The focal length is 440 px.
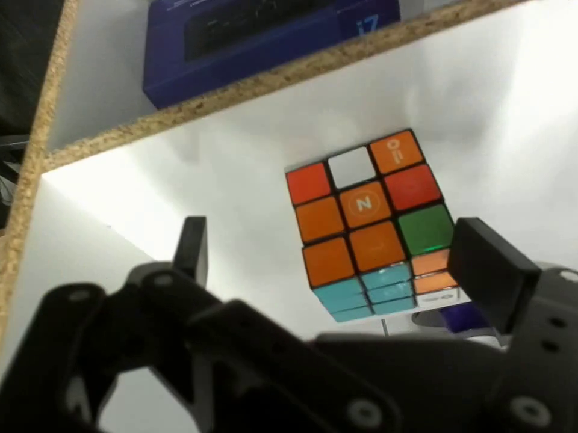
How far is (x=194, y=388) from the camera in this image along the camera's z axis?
9.9 cm

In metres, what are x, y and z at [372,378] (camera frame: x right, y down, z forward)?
(0.015, 0.030, 0.084)

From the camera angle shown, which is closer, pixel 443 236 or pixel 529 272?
pixel 529 272

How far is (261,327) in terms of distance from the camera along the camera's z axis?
0.288 ft

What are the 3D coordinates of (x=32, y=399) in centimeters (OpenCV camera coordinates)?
(-4.4, 3.2, 7.2)

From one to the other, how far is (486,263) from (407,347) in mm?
61

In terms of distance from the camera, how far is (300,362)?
0.249 feet

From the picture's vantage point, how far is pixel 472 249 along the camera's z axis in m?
0.15

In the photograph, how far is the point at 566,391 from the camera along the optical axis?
0.08 metres

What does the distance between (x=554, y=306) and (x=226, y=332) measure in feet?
0.23

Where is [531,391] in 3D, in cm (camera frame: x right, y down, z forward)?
(3.8, 2.7, 7.2)

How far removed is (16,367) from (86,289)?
0.087 feet

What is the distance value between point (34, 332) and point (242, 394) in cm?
4.7

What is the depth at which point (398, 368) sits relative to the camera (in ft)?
0.29

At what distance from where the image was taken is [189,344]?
0.09m

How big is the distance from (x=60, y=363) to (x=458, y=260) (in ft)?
0.42

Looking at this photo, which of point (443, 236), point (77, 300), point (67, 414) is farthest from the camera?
point (443, 236)

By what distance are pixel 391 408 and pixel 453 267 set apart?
0.320 ft

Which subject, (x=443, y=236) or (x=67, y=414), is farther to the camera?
(x=443, y=236)

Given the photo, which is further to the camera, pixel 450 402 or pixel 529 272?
pixel 529 272

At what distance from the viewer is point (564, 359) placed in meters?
0.08

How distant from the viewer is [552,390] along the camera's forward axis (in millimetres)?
74

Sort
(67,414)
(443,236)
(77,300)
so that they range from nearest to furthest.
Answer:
(67,414) < (77,300) < (443,236)
